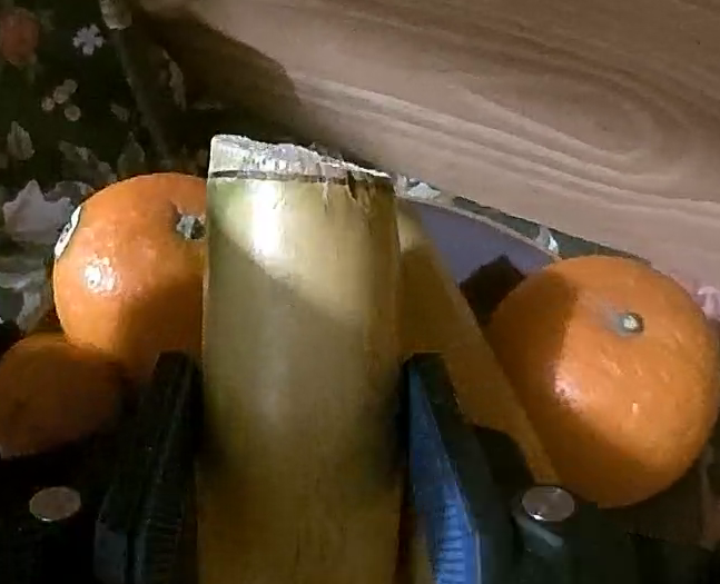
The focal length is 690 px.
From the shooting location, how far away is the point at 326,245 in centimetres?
10.6

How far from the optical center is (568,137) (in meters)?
0.22

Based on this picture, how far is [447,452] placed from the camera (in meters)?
0.09

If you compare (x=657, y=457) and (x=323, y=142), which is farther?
(x=323, y=142)

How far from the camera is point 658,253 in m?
0.24

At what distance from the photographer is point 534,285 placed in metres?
0.17

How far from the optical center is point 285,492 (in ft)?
0.34

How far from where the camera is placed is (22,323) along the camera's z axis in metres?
0.20

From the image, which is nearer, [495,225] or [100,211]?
[100,211]

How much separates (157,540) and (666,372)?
0.12 meters

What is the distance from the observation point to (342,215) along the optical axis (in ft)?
0.35

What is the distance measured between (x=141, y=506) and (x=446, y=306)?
0.09 metres

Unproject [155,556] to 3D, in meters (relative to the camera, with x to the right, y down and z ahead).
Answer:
(-0.024, 0.033, 0.078)

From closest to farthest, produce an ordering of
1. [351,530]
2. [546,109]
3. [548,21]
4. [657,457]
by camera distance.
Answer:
[351,530], [657,457], [548,21], [546,109]

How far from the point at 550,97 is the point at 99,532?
19.3 centimetres

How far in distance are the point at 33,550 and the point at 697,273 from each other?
0.23 meters

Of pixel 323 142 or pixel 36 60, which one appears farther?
pixel 323 142

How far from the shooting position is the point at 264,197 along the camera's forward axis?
0.11m

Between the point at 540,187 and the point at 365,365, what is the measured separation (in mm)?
156

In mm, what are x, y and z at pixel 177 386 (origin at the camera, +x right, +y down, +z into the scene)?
(-29, 16, 107)

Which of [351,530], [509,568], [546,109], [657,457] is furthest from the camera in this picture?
[546,109]

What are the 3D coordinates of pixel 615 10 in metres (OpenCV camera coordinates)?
(0.079, -0.081, 0.183)

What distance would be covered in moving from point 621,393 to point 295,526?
0.267 ft
